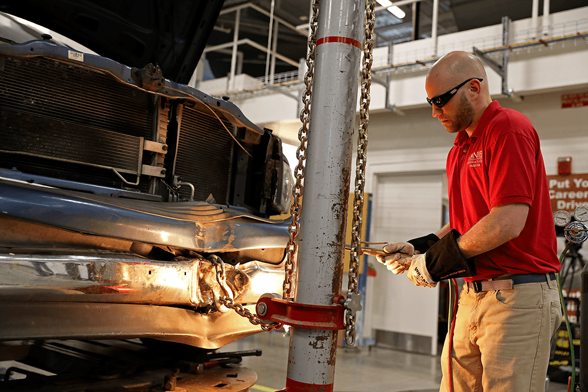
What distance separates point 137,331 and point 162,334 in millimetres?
123

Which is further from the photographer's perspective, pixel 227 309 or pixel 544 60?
pixel 544 60

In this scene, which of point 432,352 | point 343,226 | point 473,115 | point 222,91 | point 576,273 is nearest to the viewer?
point 343,226

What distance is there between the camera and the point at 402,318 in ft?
21.5

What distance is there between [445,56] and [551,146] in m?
4.56

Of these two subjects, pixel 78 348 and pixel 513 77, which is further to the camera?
pixel 513 77

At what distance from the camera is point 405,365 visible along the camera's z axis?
17.0 feet

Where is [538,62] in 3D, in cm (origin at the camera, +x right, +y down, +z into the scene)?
(275, -150, 555)

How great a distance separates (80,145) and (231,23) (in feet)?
25.6

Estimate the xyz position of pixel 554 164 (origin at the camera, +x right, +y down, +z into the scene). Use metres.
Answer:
(2.99, -0.36, 5.66)

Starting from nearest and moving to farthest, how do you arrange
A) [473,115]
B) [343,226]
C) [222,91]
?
[343,226] → [473,115] → [222,91]

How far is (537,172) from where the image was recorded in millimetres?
1768

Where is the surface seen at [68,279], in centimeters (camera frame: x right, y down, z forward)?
(-81, 30, 178)

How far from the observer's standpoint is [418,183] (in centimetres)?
677

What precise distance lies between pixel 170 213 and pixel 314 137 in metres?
0.90

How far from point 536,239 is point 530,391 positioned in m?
0.50

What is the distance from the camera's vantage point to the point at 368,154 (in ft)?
23.7

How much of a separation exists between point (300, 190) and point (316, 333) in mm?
440

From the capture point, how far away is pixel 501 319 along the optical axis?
1.70m

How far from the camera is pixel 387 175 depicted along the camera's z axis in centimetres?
705

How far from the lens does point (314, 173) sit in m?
1.50

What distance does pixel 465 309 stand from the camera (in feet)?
6.23

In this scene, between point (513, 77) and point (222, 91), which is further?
point (222, 91)
